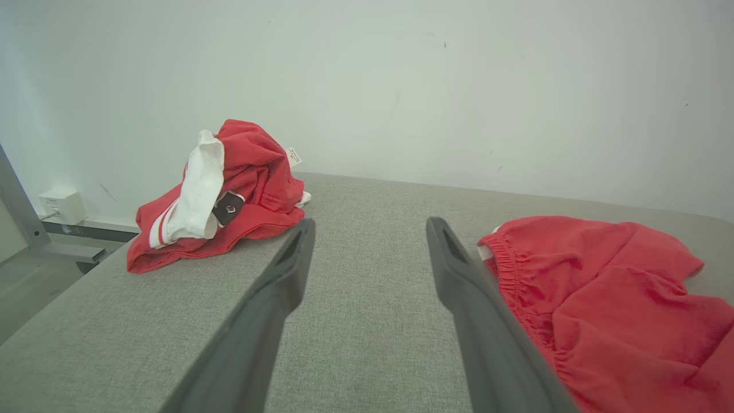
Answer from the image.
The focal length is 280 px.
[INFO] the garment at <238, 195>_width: 107 millimetres
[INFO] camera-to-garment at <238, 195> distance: 295 millimetres
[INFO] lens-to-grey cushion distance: 201 millimetres
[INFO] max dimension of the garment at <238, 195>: 170 millimetres
